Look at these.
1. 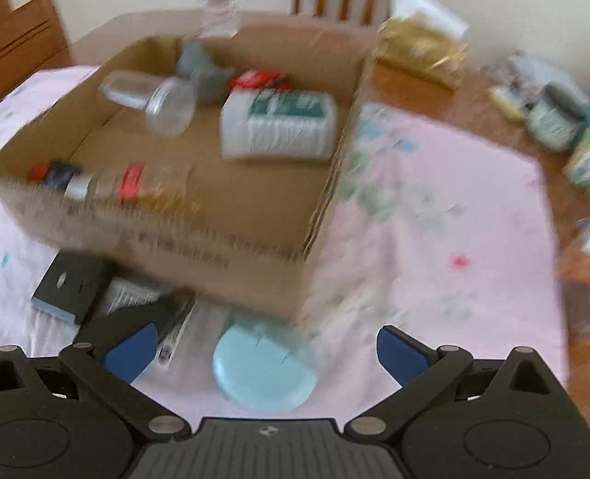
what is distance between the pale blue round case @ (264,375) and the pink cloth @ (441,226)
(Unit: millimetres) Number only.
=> 183
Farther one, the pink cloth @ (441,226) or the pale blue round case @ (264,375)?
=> pink cloth
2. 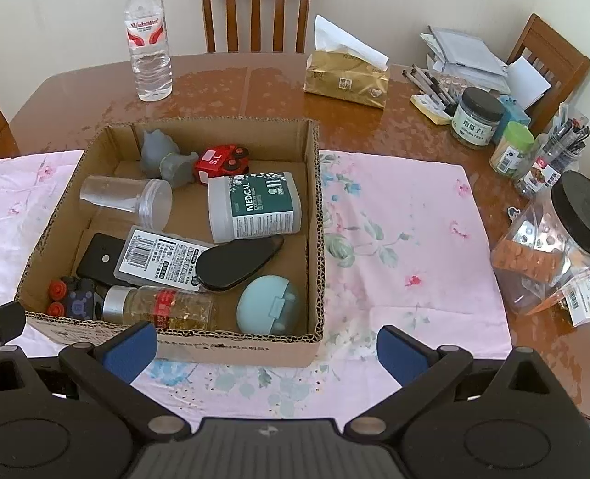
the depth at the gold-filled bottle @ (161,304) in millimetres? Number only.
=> 243
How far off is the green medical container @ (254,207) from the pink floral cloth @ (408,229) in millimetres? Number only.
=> 181
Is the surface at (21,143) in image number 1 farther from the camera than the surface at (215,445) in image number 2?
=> Yes
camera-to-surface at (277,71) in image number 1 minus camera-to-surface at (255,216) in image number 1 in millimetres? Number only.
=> 84
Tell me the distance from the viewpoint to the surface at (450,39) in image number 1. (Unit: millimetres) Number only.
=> 374
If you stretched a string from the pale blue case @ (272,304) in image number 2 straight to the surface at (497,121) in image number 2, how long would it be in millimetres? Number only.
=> 426
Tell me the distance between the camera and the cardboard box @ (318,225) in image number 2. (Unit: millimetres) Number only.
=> 272
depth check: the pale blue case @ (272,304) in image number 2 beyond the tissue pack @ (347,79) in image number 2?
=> No
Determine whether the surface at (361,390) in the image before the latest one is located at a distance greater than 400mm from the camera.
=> No
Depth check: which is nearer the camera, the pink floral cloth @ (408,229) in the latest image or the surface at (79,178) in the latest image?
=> surface at (79,178) in the latest image
